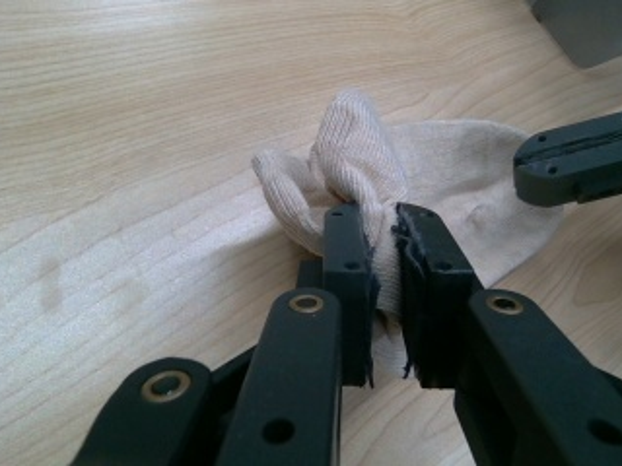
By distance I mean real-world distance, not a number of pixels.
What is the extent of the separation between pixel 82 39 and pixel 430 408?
0.197m

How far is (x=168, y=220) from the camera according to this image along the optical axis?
15.5 centimetres

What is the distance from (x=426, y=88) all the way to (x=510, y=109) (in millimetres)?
56

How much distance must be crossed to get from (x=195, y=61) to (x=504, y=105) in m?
0.168

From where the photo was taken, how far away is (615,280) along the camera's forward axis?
216mm

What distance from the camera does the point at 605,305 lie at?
0.683 ft

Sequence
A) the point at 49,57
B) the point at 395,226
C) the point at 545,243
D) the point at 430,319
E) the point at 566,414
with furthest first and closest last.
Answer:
the point at 545,243 → the point at 49,57 → the point at 395,226 → the point at 430,319 → the point at 566,414

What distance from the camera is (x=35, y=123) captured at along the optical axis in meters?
0.152

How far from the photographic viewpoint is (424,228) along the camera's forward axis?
0.090 m

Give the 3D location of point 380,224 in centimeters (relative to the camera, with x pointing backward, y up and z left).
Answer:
(-10.0, 0.2, -1.7)

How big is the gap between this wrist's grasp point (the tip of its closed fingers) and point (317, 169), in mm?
28

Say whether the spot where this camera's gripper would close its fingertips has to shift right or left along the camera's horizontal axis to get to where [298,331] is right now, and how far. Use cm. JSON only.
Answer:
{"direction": "left", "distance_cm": 1.8}

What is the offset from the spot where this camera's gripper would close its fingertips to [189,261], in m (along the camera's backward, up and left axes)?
(-0.040, -0.002, 0.059)

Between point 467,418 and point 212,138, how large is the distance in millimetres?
139

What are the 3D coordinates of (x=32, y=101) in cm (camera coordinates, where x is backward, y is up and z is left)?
(-15.4, 4.6, 9.8)

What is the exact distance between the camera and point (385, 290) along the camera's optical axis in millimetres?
94

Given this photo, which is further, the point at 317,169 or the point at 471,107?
the point at 471,107

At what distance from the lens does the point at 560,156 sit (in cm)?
14.4

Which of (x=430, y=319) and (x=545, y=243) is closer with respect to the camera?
(x=430, y=319)

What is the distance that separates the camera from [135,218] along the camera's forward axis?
0.498ft

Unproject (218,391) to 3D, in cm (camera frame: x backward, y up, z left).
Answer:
(-6.4, -2.4, 1.4)

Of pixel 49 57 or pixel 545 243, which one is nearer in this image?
pixel 49 57

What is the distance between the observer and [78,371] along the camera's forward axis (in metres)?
0.131

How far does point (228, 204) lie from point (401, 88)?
0.367 ft

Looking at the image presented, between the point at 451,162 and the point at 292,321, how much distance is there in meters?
0.124

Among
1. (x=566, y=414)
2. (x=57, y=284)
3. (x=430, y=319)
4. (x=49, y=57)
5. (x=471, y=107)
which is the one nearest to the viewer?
(x=566, y=414)

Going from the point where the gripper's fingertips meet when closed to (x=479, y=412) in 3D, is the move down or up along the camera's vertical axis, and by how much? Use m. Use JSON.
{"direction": "down", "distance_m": 0.022}
